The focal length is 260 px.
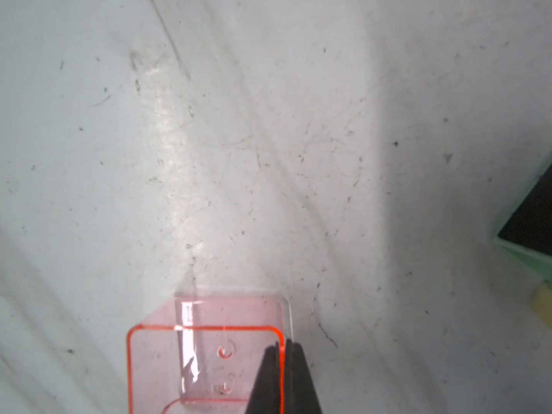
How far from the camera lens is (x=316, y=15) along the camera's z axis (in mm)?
90

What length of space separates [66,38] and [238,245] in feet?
0.304

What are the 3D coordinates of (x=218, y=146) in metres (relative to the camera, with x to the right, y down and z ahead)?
(-0.022, -0.021, 0.098)

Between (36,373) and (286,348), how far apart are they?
11.7 centimetres

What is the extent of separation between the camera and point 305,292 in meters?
0.106

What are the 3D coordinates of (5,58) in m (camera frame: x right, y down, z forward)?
(-0.098, -0.050, 0.097)

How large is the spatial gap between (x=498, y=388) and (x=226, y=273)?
0.421ft

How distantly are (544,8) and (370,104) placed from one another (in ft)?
0.209

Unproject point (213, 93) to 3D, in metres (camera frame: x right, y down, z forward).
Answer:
(-0.023, -0.038, 0.095)

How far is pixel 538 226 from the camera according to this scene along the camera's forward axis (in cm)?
8.4

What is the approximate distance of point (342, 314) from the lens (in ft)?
0.351

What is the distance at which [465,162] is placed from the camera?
0.096 metres

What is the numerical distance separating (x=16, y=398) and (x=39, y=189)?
0.095m

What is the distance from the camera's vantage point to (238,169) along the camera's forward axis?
0.325ft

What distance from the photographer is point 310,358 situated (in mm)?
111

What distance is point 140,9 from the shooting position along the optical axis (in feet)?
0.303

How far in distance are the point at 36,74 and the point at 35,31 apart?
0.013 m

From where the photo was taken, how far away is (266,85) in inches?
3.71
